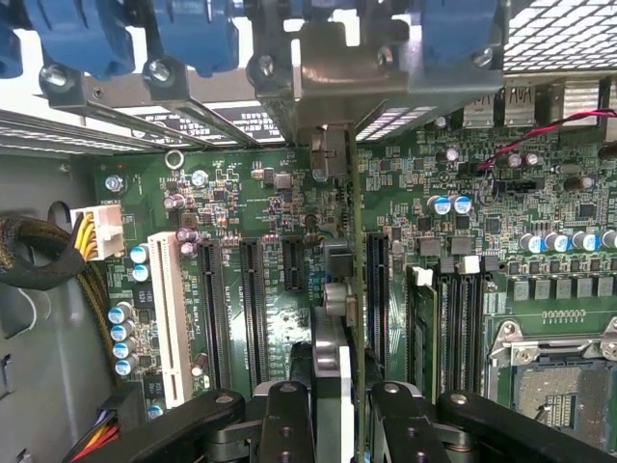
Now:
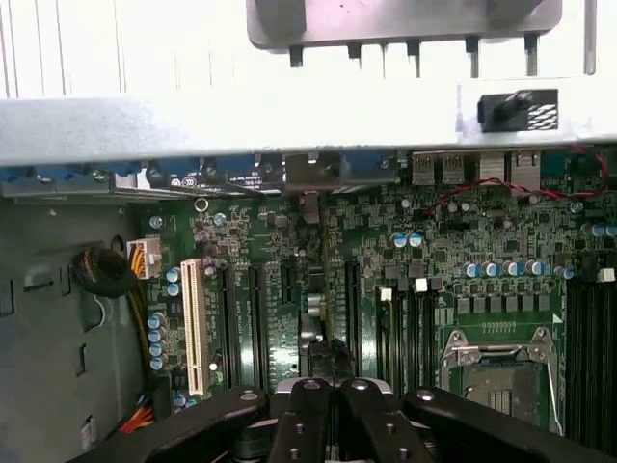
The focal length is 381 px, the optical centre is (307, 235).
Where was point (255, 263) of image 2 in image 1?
[249, 237]
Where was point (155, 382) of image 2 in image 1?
[123, 390]
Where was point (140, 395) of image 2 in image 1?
[101, 412]
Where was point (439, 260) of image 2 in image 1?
[490, 232]
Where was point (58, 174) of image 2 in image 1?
out of view
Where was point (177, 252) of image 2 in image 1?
[145, 223]
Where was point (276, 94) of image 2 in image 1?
out of view
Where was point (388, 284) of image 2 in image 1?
[424, 262]
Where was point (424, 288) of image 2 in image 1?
[476, 269]
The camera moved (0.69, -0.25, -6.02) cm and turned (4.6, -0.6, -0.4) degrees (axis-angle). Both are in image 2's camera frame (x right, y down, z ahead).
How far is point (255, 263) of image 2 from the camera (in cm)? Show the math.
Same point in image 1: (249, 237)
Lens distortion: small
With the camera's turn undone = (249, 237) rotated by (-4.6, 0.6, 0.4) degrees = (253, 267)
Parallax in y = 267 − 263 = 4 px, too small to triangulate
Depth ≈ 24.5 cm
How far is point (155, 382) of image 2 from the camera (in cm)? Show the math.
Same point in image 1: (123, 390)
Lens distortion: small
With the camera's turn undone = (123, 390) rotated by (-4.6, 0.6, 0.4) degrees = (120, 425)
Parallax in y = 425 − 382 = 43 px
Pixels from centre = 425 − 235 = 190 px
Depth = (focal length × move down − pixels from centre × move ahead) / parallax = (381 × (-0.25) − 190 × (-6.02)) / 43 = (-95.25 − (-1143.8)) / 43 = 1048.55 / 43 = 24.4 cm
